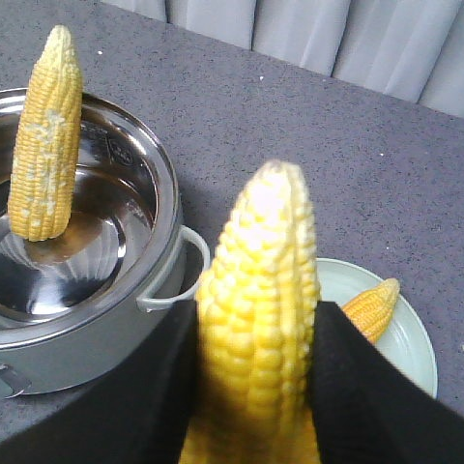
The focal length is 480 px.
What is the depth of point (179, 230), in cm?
37.3
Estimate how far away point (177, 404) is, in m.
0.072
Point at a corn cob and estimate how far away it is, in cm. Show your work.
Position in the image: (49, 123)
Opposite edges: (35, 239), (61, 26)
Apparent span = sqrt((61 - 35)^2 + (239 - 26)^2) = 215 px
Actual span: about 17.7 cm
Distance from the camera = focal length * actual span / apparent span = 480 * 17.7 / 215 = 39.5 cm
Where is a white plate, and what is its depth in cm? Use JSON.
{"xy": [404, 343], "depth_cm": 44.1}
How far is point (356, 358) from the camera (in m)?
0.088
